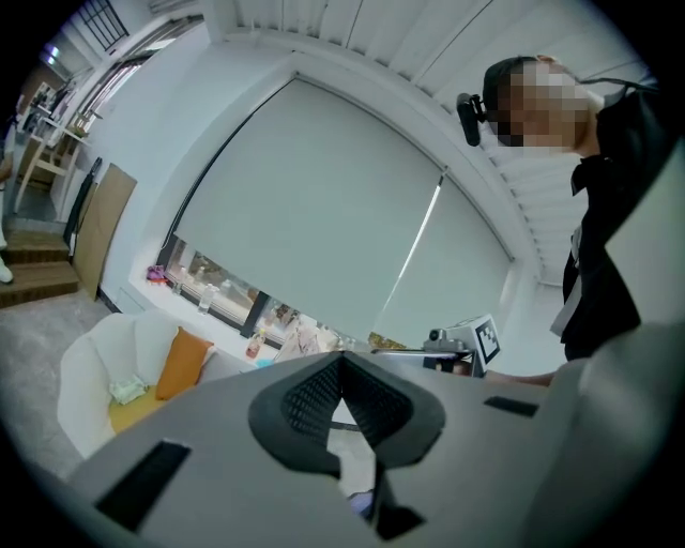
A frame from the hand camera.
Q1. Looking at this photo, what's the depth of the spot at (462, 373) in m? Reply in plain English.
A1. Roughly 0.15 meters.

Q2. What depth does the camera see the spot at (354, 150) at in m? Reply in plain English.
A2. The spot at (354, 150) sits about 1.13 meters away.

Q3. How distant is the spot at (439, 242) from the spot at (354, 150) in m? Reply in plain English.
A3. Just about 1.09 meters.

Q4. Determine whether the spot at (371, 334) is located at a distance greater than 0.9 meters from the camera.
A4. yes

Q5. distance from camera to the spot at (426, 236) in m? Reply in plain English.
A5. 1.31 meters.

